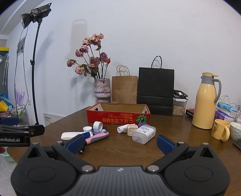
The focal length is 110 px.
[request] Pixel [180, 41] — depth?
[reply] Close to 703 mm.
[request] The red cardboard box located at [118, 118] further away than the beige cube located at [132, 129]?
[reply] Yes
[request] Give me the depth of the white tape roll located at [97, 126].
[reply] Maybe 468 mm.
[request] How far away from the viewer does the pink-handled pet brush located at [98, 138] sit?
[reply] Around 410 mm.
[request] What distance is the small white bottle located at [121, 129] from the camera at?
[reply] Approximately 481 mm.
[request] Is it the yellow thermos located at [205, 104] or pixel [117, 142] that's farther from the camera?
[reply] the yellow thermos located at [205, 104]
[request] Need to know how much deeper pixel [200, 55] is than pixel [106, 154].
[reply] Pixel [200, 55] is 343 mm farther back.
